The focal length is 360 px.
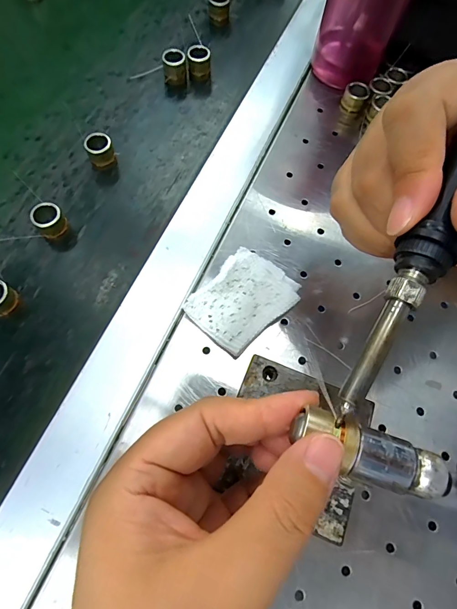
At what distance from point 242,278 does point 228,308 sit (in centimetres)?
2.3

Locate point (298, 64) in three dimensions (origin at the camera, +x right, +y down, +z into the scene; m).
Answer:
(0.065, -0.225, 0.340)

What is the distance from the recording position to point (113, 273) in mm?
253

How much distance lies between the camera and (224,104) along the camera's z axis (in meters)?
0.314

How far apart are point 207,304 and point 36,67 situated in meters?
0.274

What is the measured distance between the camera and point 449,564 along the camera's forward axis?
0.649 feet

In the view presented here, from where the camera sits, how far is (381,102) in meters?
0.298

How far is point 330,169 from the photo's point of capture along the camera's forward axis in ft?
0.942

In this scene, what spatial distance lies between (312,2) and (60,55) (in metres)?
0.239

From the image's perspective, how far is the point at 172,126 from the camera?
0.304 metres

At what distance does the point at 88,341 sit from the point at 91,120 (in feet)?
0.628

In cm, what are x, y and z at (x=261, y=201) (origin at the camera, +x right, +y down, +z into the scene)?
(2.5, -7.8, 27.4)

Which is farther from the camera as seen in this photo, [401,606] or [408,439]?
[408,439]

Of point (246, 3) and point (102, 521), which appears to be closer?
point (102, 521)

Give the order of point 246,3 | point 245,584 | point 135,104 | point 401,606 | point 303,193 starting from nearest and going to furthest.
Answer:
point 245,584
point 401,606
point 303,193
point 135,104
point 246,3

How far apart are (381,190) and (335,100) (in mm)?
217

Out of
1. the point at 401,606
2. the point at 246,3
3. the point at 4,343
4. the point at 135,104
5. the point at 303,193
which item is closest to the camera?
the point at 401,606

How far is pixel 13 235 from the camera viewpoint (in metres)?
0.259

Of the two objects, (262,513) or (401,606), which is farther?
(401,606)

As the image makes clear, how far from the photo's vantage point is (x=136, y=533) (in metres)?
0.112

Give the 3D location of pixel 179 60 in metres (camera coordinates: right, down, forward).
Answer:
(-0.042, -0.206, 0.307)

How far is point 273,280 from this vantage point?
0.242 meters

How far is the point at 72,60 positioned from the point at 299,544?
15.76 inches
